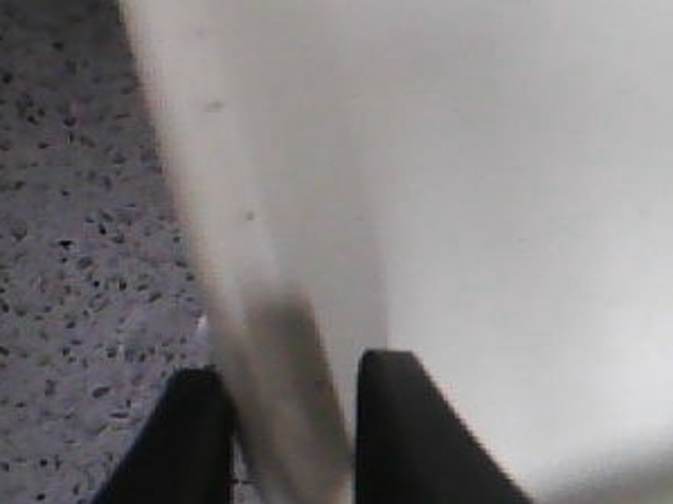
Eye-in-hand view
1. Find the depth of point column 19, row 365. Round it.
Roughly 21 cm
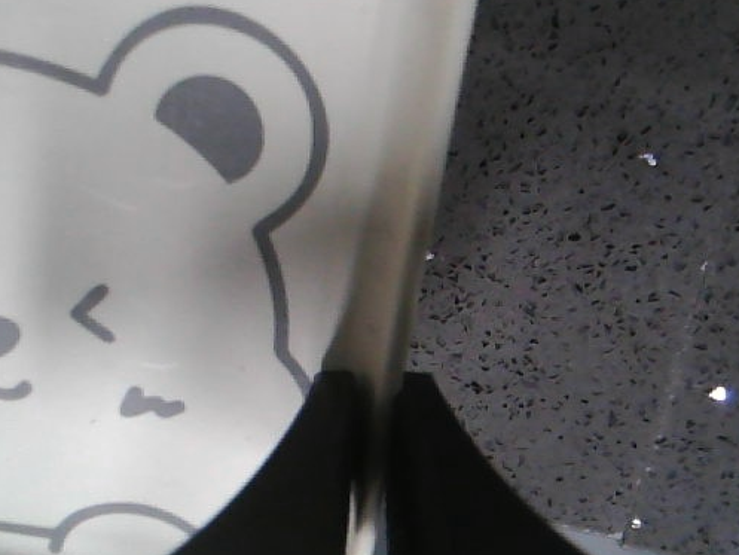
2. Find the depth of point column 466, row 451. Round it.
Roughly 9 cm
